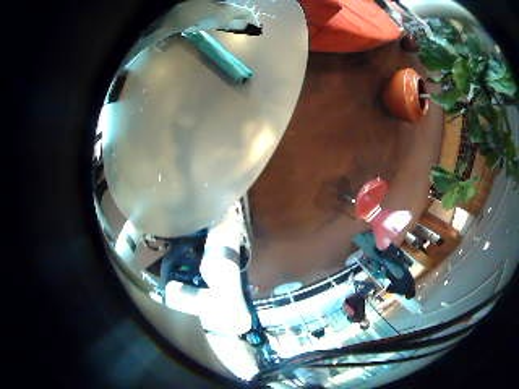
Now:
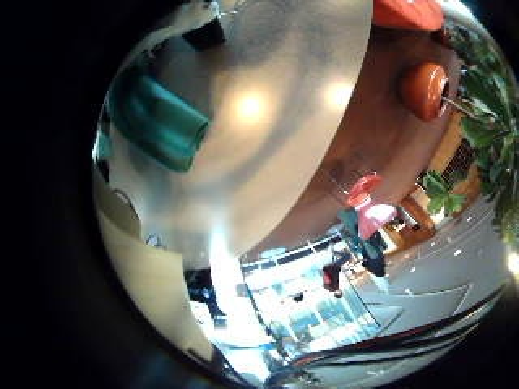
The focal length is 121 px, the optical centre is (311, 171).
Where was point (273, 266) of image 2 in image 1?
[288, 303]
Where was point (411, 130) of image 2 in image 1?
[407, 139]
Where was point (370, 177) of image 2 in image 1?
[375, 183]
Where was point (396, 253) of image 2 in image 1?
[425, 274]
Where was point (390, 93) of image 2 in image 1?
[375, 108]
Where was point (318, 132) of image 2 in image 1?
[292, 85]
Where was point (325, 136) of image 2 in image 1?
[295, 87]
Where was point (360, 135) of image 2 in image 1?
[358, 150]
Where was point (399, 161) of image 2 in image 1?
[405, 173]
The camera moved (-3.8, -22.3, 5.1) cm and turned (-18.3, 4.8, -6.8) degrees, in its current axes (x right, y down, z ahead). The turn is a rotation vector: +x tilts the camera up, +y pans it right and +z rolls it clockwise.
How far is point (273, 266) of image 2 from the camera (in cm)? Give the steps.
In image 1: (288, 303)
Lens distortion: too large to triangulate
Estimated depth ≈ 245.1 cm
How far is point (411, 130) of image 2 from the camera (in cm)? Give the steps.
In image 1: (407, 139)
Lens distortion: too large to triangulate
Estimated depth ≈ 162.5 cm
